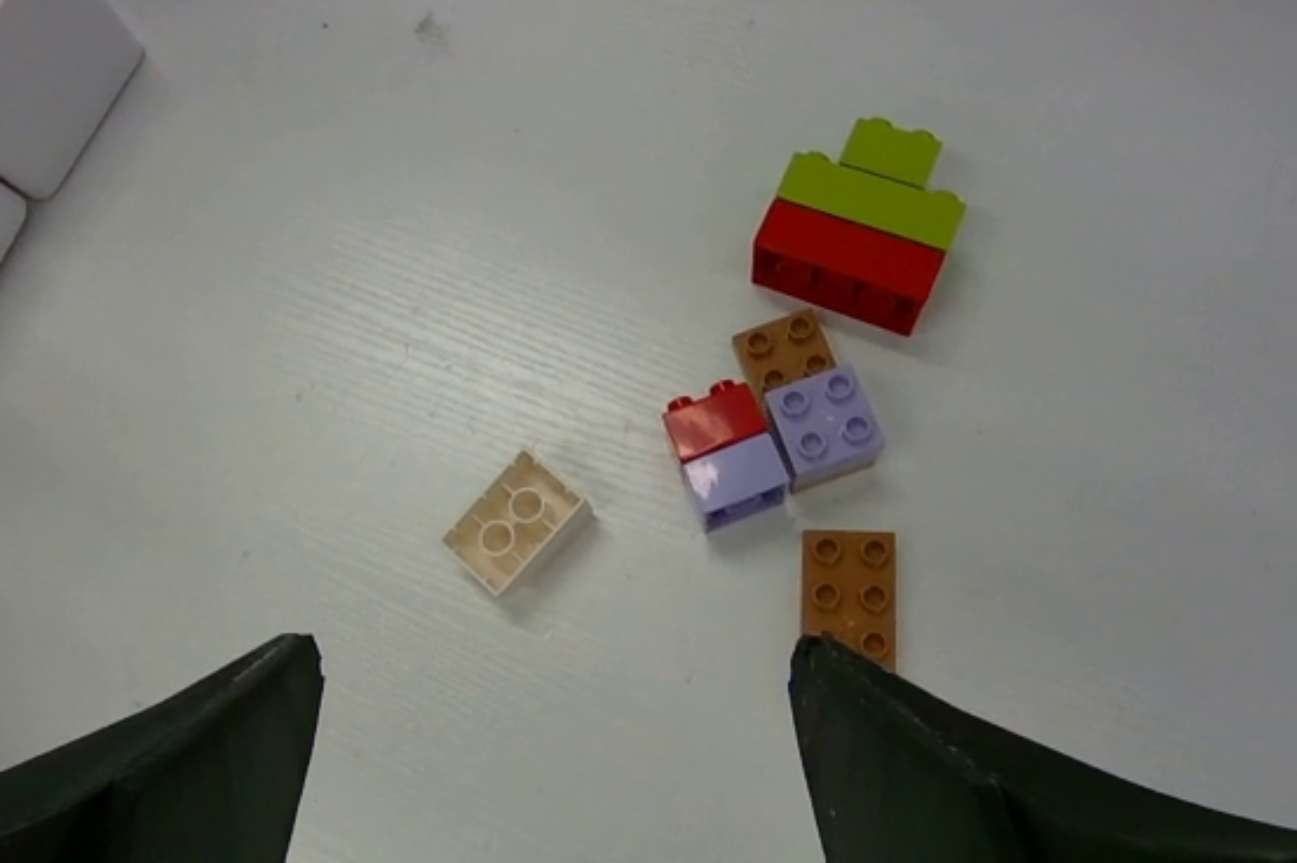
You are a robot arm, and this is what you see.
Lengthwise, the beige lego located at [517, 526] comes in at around 4.7 cm.
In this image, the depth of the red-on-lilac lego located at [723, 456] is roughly 31.2 cm.
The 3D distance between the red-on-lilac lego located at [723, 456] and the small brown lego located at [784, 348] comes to 5.6 cm.
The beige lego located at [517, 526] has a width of 3.3 cm.
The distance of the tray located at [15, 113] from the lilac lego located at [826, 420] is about 36.0 cm.
